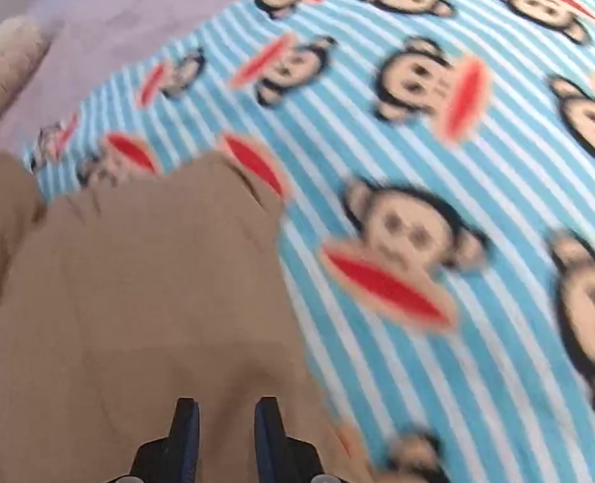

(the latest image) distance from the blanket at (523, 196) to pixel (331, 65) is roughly sixteen centimetres
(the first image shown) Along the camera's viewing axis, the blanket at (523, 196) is eighteen centimetres out.
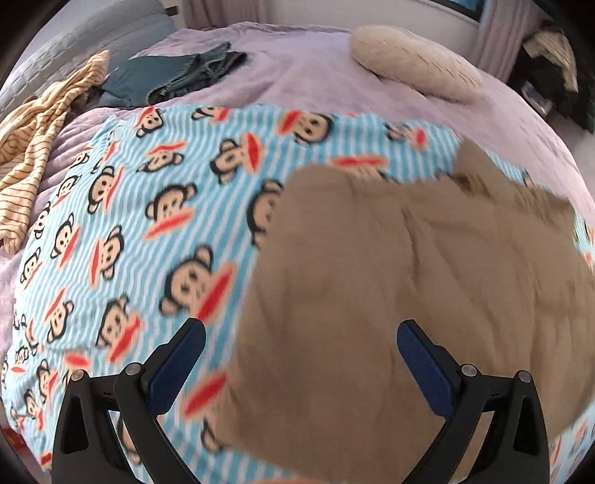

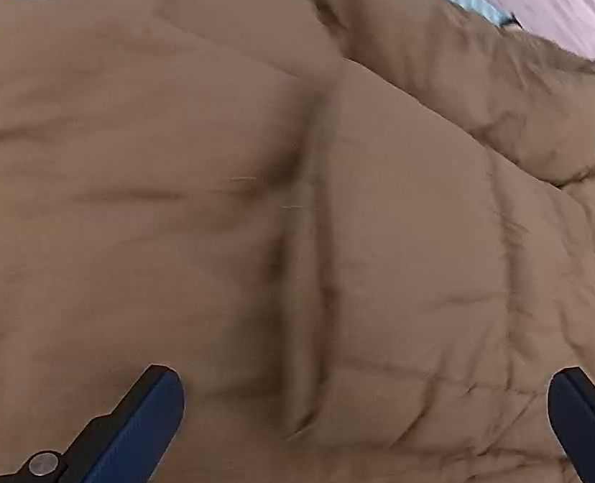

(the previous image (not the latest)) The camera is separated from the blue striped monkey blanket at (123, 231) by twenty-three centimetres.
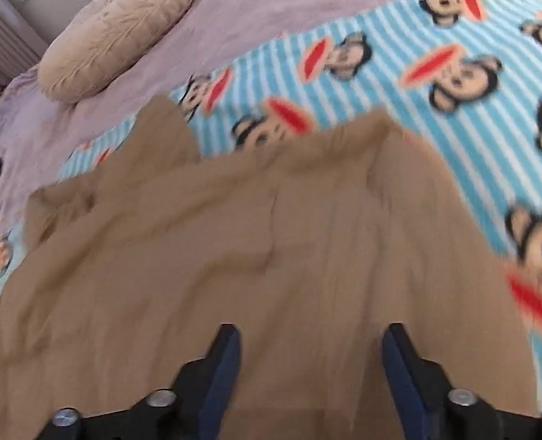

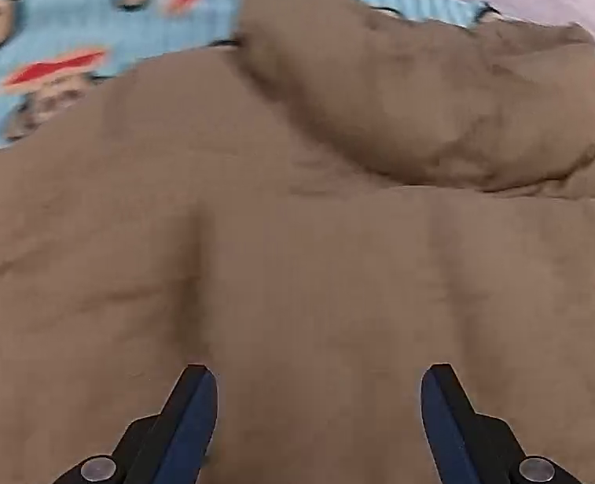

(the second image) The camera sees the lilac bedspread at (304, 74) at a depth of thirty-nine centimetres.
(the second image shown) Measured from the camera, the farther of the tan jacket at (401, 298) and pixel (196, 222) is pixel (196, 222).
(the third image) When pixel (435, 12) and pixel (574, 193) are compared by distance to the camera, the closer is pixel (435, 12).
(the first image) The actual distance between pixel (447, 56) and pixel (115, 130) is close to twenty-eight centimetres.
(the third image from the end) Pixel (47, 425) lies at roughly eleven centimetres from the camera.
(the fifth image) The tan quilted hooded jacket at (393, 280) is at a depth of nineteen centimetres.
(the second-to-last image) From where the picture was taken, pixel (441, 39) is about twenty-five centimetres away.
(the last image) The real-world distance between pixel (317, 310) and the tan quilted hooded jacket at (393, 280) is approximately three centimetres.
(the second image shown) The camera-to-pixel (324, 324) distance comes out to sixteen centimetres.
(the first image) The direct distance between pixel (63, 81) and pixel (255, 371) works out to forty-eight centimetres.
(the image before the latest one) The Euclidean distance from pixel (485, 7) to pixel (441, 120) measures seventeen centimetres.
